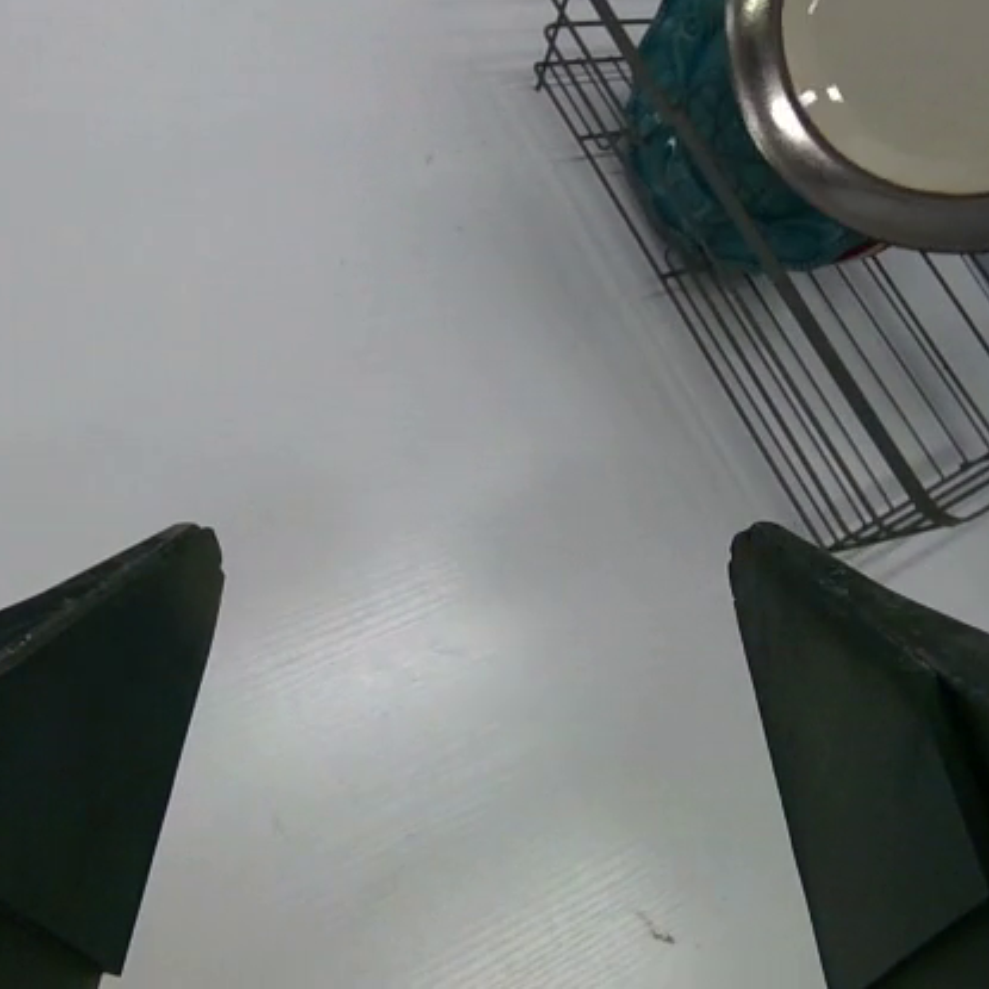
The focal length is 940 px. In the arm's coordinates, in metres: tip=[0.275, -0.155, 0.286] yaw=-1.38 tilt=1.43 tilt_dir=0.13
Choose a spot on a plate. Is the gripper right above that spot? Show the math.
Plate: at (952, 82)
Spot straight below the gripper: (221, 795)
Error right in the image ≈ 0.250 m
Error up in the image ≈ 0.290 m
Image right, in the arm's axes = (cos(yaw), sin(yaw)) = (cos(-1.38), sin(-1.38)) = (0.190, -0.982)
Image up, in the arm's axes = (-sin(yaw), cos(yaw)) = (0.982, 0.190)
Move = error right × image right + error up × image up = 0.250 × (0.190, -0.982) + 0.290 × (0.982, 0.190) = (0.332, -0.190) m
Target = tip + move = (0.275, -0.155) + (0.332, -0.190) = (0.607, -0.345) m
Length of the move = √(0.332² + (-0.190)²) = 0.383 m
Lined up (within 0.02 m)? 0.383 ≥ 0.02, so no
